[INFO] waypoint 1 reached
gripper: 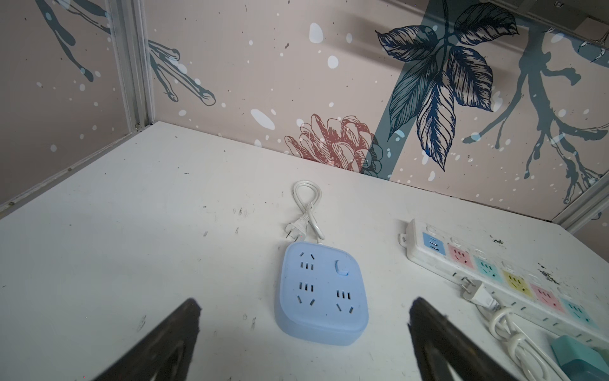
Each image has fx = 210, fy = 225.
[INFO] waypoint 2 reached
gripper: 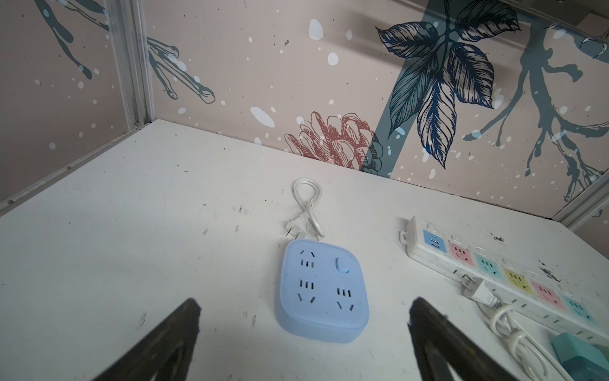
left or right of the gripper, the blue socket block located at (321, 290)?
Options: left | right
right
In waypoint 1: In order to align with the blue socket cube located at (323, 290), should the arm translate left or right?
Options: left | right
right
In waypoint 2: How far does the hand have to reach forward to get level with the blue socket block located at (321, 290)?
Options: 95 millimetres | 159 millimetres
95 millimetres
